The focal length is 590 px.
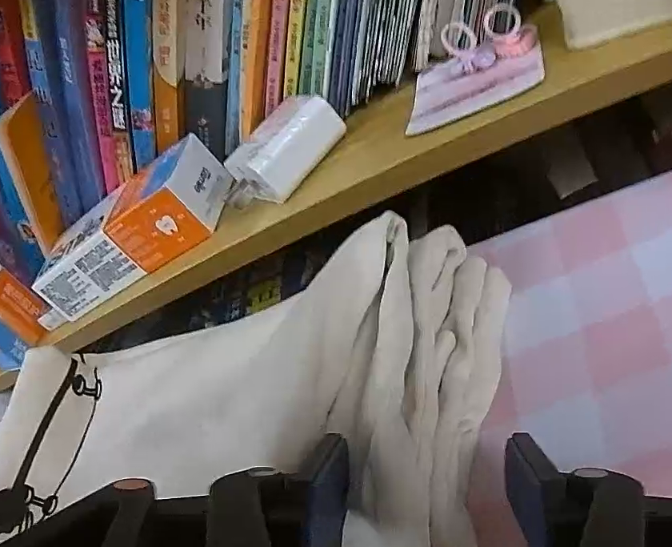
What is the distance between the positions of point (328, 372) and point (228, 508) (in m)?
0.09

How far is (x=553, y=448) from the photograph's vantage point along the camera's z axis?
6.45 inches

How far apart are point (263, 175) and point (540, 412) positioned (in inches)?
6.73

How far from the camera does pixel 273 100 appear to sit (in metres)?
0.31

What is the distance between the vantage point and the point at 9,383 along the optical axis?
1.449 ft

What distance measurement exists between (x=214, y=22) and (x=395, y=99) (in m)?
0.11

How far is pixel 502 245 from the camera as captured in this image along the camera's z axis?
0.770ft

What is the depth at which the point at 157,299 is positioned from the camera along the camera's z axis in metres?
0.34

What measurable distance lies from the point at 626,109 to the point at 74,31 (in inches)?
11.48

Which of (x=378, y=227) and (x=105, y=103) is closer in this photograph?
(x=378, y=227)

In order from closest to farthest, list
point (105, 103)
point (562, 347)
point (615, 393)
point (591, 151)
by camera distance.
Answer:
point (615, 393) < point (562, 347) < point (591, 151) < point (105, 103)

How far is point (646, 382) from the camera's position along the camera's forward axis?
0.516 ft

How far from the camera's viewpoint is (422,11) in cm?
26.5

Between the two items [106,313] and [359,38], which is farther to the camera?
[106,313]

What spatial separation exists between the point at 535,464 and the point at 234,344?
15.6 cm

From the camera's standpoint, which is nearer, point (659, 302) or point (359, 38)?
point (659, 302)

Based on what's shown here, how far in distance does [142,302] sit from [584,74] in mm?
265

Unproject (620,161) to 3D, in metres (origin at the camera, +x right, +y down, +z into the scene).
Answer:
(0.118, -0.049, 0.228)

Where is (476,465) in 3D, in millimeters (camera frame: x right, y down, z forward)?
(43, 60, 176)

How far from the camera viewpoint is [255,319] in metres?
0.24

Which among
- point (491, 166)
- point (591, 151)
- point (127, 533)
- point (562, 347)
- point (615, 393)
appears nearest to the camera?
point (127, 533)

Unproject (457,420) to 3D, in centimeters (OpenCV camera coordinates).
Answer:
(3.6, 4.5, 17.5)

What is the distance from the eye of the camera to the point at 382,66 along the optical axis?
285 mm
